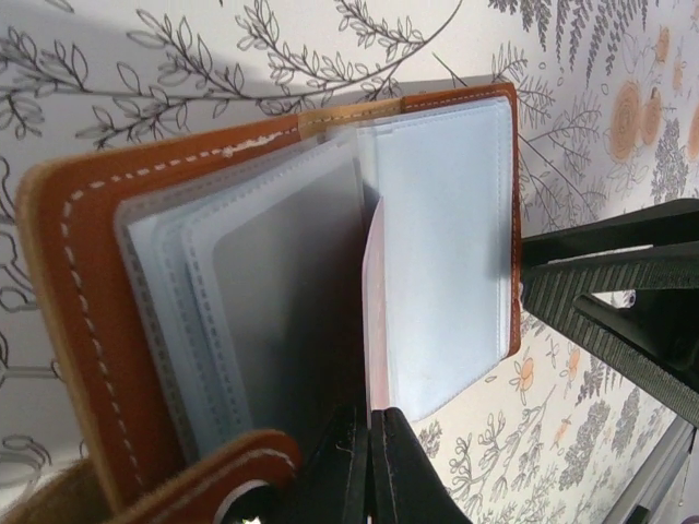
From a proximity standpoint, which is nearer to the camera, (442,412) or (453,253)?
(453,253)

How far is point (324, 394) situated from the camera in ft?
0.403

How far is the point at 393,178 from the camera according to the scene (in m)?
0.127

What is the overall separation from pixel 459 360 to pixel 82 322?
4.77 inches

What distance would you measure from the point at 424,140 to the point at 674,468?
59.8 cm

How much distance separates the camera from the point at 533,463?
25.2 centimetres

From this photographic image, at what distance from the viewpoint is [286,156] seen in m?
0.103

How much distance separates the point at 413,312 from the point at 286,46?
0.264ft

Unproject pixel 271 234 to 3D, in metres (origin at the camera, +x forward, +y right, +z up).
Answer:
(0.101, -0.016, 0.006)

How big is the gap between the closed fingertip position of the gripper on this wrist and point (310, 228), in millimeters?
46

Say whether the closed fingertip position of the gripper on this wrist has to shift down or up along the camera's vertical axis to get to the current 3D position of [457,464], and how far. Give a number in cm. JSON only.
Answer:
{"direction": "down", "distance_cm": 5.0}

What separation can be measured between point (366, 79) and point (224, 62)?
3.9 centimetres

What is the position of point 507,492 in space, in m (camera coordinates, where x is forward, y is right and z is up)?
(0.236, 0.080, -0.117)

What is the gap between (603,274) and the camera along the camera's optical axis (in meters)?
0.146

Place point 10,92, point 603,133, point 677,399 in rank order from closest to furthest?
point 10,92 < point 677,399 < point 603,133

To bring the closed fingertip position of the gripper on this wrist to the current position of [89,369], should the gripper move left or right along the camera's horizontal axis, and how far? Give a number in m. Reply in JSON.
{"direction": "left", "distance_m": 0.046}

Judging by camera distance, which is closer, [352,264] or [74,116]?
[74,116]

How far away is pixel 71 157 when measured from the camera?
0.076 meters

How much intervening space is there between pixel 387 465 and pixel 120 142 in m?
0.071

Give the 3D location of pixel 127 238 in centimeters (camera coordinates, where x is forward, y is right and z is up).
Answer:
(8.0, -3.7, 0.4)

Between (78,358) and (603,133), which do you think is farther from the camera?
(603,133)

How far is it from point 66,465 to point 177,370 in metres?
0.029

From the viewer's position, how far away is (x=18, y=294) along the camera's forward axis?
0.080m

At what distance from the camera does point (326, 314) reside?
0.392ft

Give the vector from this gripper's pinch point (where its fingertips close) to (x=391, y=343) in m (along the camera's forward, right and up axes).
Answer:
(0.046, 0.008, 0.010)

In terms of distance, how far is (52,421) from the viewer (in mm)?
87

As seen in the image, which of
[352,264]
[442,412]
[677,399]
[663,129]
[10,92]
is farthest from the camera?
[663,129]
